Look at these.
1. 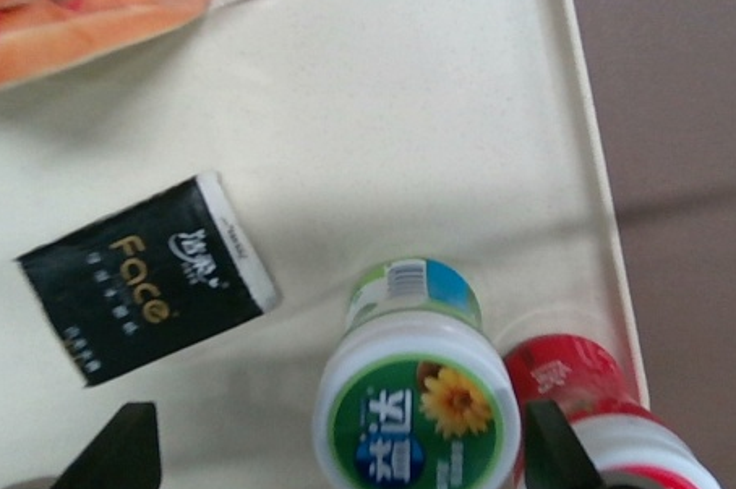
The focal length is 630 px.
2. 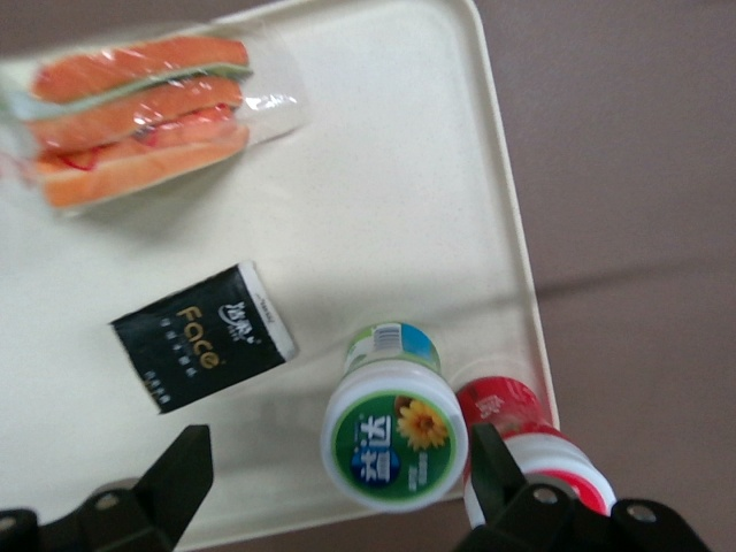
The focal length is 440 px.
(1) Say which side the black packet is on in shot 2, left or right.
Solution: left
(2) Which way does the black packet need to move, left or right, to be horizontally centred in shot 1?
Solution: right
